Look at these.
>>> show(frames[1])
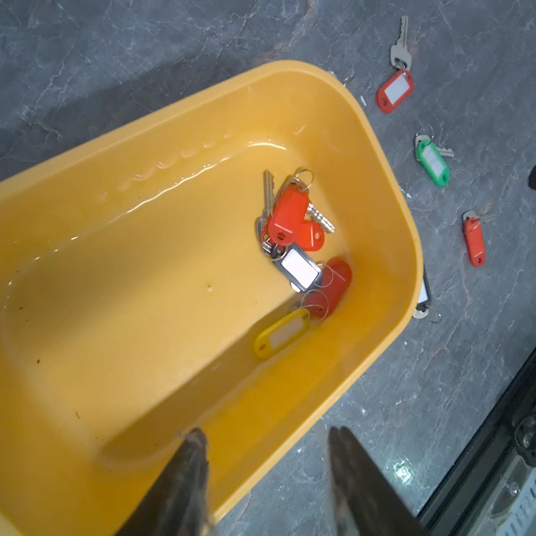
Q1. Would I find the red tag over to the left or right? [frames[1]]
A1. right

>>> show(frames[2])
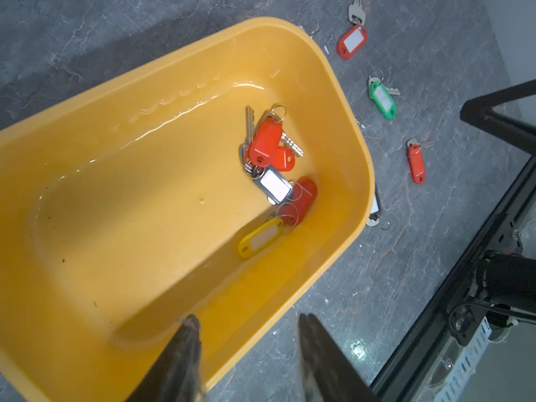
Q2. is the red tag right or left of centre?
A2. right

